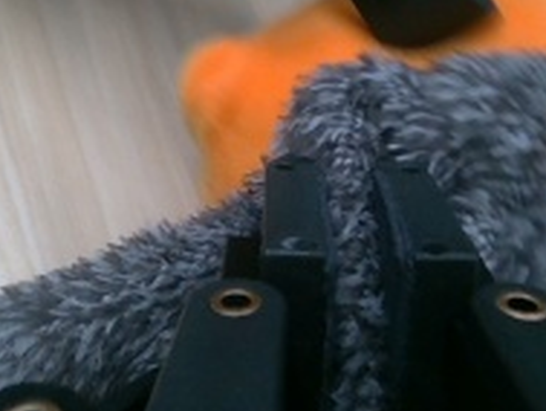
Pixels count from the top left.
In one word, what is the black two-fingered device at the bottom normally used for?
Gripping
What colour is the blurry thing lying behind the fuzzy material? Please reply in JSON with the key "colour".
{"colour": "orange"}
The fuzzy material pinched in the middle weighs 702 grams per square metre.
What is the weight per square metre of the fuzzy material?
702 grams per square metre
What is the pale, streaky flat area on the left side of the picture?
A wood-look surface
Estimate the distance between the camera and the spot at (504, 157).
88 mm.
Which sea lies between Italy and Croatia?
The Adriatic Sea lies between Italy and Croatia.
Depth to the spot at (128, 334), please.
85 mm.
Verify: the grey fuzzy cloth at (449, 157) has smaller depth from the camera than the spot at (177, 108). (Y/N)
Y.
